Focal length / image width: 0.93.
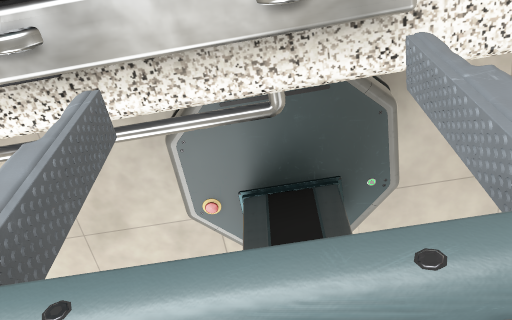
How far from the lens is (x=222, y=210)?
1220mm

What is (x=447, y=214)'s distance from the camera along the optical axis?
1.56 m

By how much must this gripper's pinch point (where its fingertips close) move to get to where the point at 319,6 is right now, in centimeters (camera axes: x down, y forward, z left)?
(-6.6, 9.4, -4.1)

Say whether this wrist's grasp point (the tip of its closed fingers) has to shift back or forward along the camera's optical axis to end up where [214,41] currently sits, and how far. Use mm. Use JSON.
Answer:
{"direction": "forward", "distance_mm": 104}

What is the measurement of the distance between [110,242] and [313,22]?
144.2 cm

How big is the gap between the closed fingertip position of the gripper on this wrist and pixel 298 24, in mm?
117

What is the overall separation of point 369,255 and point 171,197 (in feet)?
4.82

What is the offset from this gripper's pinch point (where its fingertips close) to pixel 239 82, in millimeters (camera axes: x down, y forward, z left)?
(-30, 167, 12)

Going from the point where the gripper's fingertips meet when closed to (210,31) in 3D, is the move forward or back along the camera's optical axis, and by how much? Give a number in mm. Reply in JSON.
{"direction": "forward", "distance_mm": 101}

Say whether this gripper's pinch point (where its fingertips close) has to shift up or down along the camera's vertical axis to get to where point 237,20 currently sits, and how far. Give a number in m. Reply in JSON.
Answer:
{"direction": "up", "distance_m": 0.058}

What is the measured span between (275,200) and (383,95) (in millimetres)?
348

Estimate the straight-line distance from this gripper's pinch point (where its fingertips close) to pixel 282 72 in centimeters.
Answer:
16.9

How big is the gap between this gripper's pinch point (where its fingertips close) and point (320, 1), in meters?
0.12

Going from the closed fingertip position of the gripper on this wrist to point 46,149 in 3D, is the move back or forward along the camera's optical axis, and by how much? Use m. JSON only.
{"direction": "back", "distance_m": 0.048}

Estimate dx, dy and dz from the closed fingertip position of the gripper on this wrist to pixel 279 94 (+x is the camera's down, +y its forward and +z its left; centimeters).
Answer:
(-4.6, 35.6, -2.8)

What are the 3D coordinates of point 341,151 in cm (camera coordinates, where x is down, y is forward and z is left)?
(-2.0, 113.9, -20.3)

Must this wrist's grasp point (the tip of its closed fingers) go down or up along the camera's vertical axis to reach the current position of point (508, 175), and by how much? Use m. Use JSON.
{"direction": "down", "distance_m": 0.034}

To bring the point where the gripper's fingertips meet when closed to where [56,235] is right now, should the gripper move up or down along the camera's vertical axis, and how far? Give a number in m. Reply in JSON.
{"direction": "down", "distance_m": 0.054}

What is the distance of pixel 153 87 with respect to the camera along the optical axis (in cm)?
37.4

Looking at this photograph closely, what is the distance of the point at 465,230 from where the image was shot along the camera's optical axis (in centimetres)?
7.6
